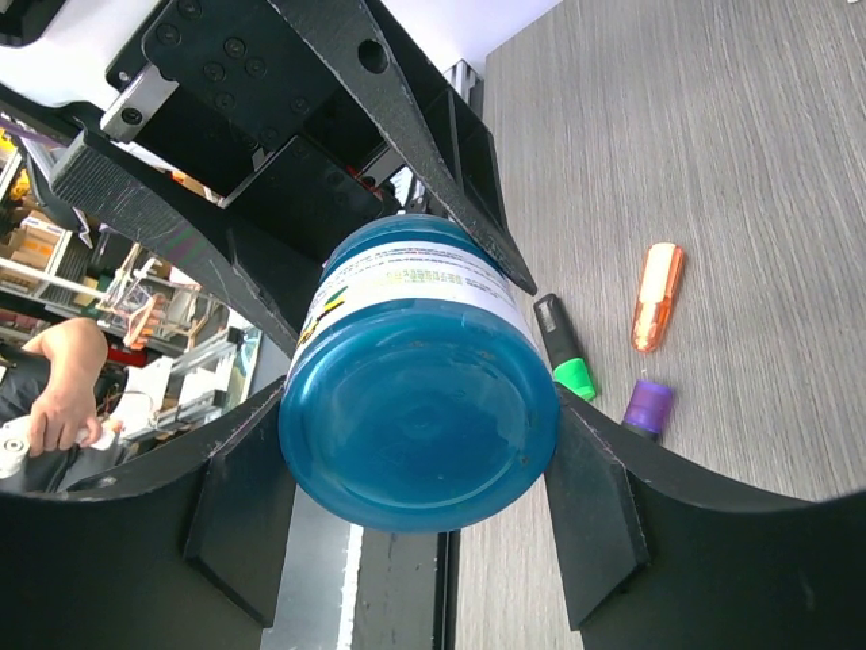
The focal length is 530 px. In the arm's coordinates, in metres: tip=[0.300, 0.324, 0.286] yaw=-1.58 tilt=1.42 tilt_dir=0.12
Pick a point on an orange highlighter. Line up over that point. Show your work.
Orange highlighter: pixel (663, 263)
Spot straight below the gripper: (425, 388)
Gap right in the picture ≈ 0.005 m
Gap up in the picture ≈ 0.176 m
Picture right, in the arm's axes = (cos(yaw), sin(yaw)) = (cos(-1.58), sin(-1.58)) = (-0.009, -1.000)
Picture up, in the arm's axes = (-sin(yaw), cos(yaw)) = (1.000, -0.009)
Move = gap right × picture right + gap up × picture up = 0.005 × (-0.009, -1.000) + 0.176 × (1.000, -0.009) = (0.176, -0.007) m
Goal = tip + move = (0.300, 0.324) + (0.176, -0.007) = (0.476, 0.317) m
Length of the move = √(0.176² + (-0.007)²) = 0.176 m
Already lined up (within 0.02 m)? 0.176 ≥ 0.02, so no
